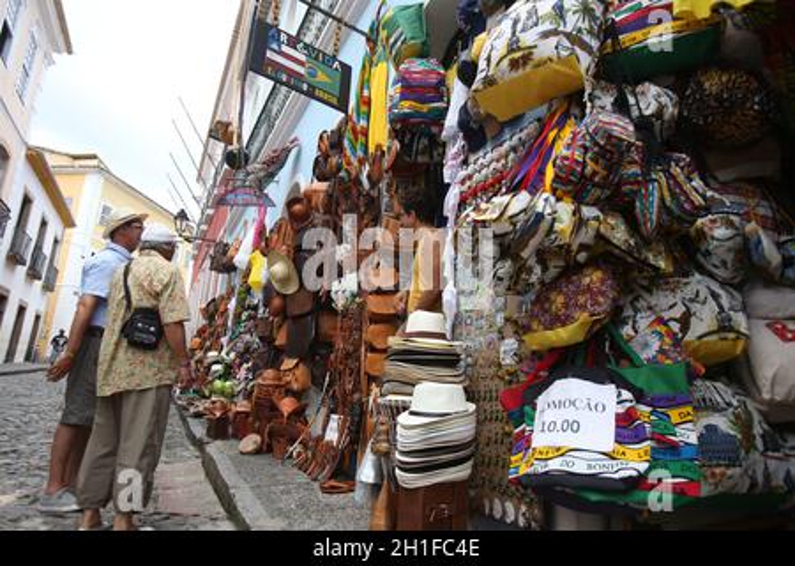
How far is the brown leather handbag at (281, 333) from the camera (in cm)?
471.5
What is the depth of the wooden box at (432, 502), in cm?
204.3
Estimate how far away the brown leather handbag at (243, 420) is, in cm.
480.9
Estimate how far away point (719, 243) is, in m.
1.835
